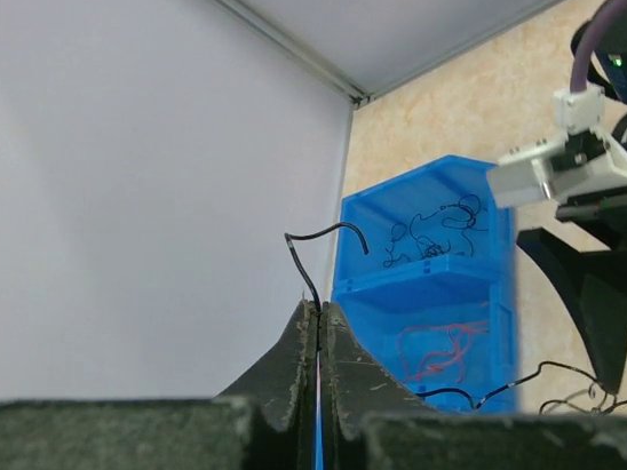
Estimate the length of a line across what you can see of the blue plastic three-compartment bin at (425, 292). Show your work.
Real size ≈ 25.0 cm
Opposite edges: (333, 281), (513, 276)
Size in pixels = √((513 − 333)² + (281 − 276)²) = 180 px
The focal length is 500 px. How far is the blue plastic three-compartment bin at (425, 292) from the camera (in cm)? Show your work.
Depth = focal length × real size ÷ size in pixels = 500 × 25.0 ÷ 180 = 69.4 cm
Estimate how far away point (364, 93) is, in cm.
109.5
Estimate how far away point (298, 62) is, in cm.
101.2
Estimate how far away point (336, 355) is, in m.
0.101
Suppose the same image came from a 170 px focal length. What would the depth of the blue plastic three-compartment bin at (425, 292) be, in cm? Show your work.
Depth = focal length × real size ÷ size in pixels = 170 × 25.0 ÷ 180 = 23.6 cm
